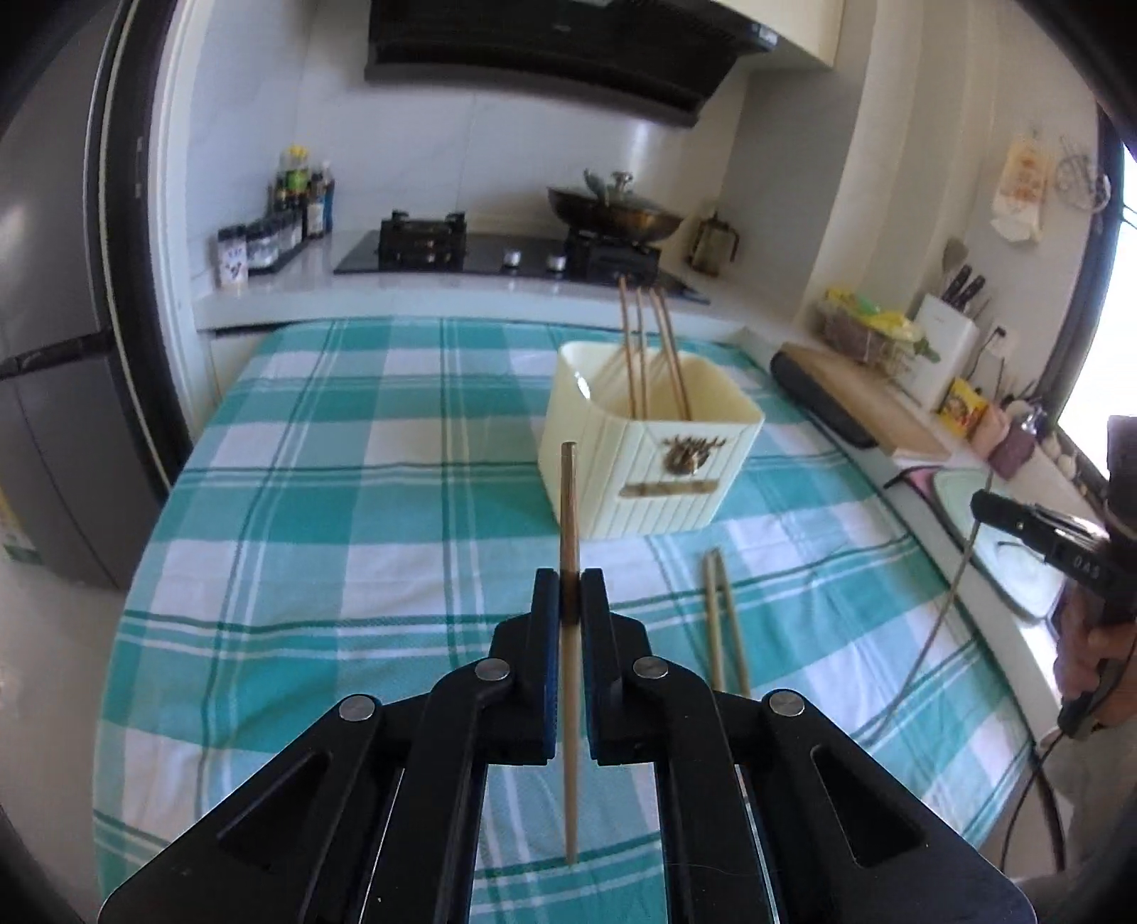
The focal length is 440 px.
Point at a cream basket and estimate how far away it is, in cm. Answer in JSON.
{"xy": [653, 476], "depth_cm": 33.3}
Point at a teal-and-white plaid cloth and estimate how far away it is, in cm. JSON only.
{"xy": [357, 517], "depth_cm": 33.5}
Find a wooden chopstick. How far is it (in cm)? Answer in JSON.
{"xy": [629, 373], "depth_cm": 39.5}
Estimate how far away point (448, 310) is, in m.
0.645
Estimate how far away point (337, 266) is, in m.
0.652
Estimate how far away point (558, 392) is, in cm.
35.9
